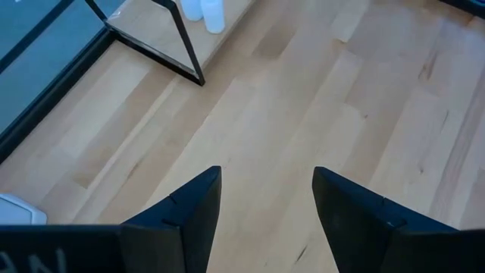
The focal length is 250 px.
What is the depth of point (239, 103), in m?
0.427
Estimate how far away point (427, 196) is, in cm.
37.9
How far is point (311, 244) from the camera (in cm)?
36.0
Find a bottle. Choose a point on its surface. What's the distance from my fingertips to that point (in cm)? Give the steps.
Where the fingertips would meet: at (267, 181), depth ≈ 11.0 cm
Bottle: at (213, 14), depth ≈ 37.8 cm
Forward = object depth − fingertip depth = 37.8 − 11.0 = 26.8 cm
Right of the fingertips ≈ -5.9 cm
Down from the fingertips ≈ -21.2 cm
Total distance = √(forward² + right² + down²) = √(26.8² + (-5.9)² + (-21.2)²) = 34.7 cm
